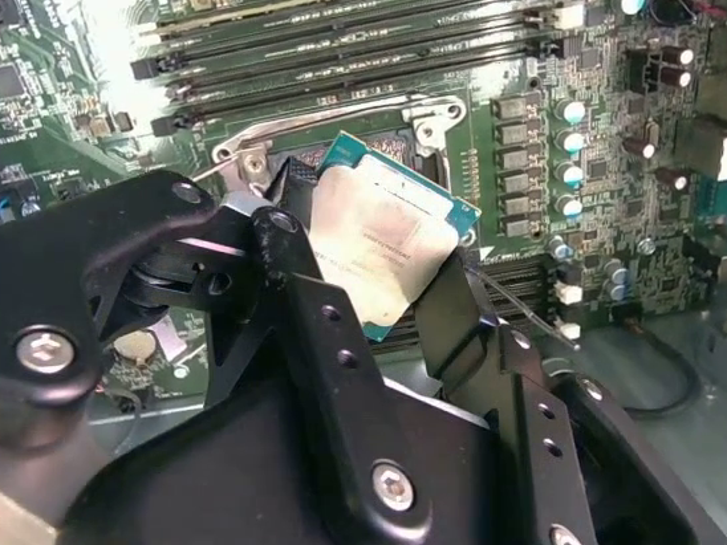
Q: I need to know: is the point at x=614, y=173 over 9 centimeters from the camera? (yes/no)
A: yes
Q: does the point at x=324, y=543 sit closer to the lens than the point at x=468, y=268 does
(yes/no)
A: yes
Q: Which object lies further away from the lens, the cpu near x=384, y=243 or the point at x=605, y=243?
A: Probably the point at x=605, y=243.
